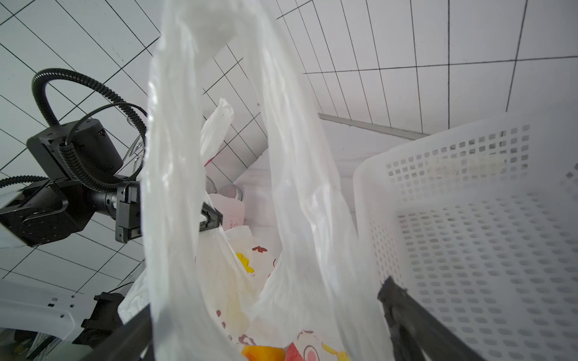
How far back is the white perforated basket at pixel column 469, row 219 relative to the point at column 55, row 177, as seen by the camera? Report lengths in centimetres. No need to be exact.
Approximately 6 cm.
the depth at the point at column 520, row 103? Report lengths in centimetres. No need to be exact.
Approximately 29 cm.
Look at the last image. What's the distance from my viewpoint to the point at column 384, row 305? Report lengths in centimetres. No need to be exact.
Approximately 9 cm.
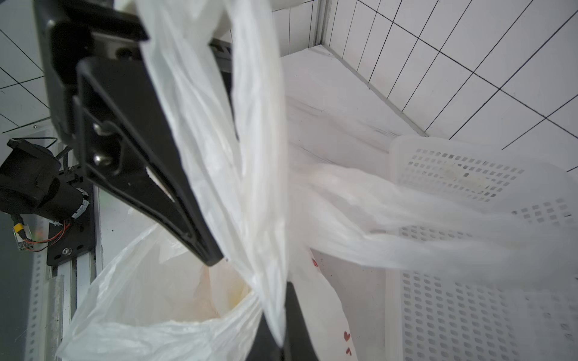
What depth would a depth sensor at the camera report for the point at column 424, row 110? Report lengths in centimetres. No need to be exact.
Approximately 50 cm.
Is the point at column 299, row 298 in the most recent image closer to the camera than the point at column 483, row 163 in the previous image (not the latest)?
Yes.
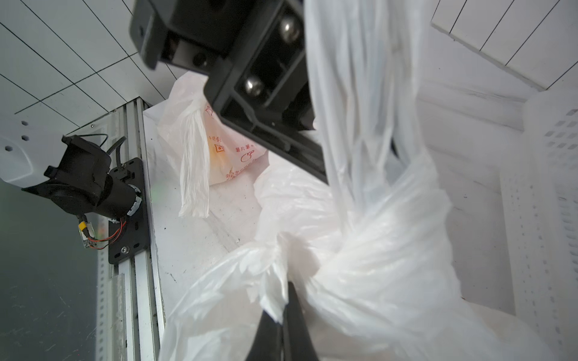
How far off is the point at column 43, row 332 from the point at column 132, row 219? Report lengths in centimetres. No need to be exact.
Approximately 19 cm.
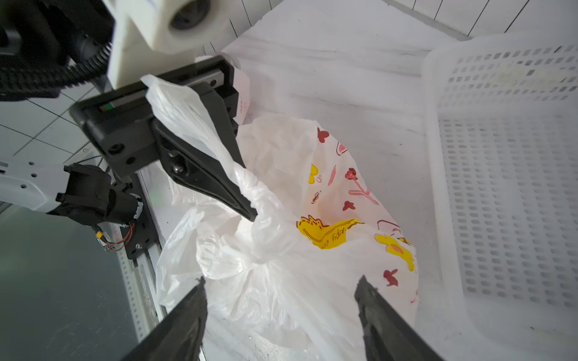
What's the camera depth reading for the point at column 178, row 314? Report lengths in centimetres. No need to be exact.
Approximately 7 cm.
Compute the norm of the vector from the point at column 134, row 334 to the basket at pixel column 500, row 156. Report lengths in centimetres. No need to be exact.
Approximately 68 cm.
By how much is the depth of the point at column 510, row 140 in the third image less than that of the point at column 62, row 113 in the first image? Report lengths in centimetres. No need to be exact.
18 cm.
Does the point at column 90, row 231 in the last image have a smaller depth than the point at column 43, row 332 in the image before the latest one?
No.
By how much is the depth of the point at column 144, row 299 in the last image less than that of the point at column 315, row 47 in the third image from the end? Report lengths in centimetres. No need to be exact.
32 cm.
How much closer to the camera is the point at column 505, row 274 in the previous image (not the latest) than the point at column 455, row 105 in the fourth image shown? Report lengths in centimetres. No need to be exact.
8 cm.
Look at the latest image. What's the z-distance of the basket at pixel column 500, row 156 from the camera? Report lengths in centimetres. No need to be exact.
Approximately 32 cm.
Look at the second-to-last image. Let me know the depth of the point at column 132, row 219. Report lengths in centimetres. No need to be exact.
Approximately 37 cm.
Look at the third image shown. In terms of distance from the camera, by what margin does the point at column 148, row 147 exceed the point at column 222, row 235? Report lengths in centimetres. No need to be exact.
Approximately 12 cm.
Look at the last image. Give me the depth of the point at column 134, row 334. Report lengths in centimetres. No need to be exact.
Approximately 36 cm.
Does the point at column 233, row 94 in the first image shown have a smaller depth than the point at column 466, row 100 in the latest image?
No.
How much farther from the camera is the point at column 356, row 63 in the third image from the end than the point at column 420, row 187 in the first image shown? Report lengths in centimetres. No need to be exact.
30 cm.
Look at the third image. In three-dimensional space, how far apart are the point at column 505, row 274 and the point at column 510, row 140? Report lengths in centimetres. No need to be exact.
Approximately 21 cm.
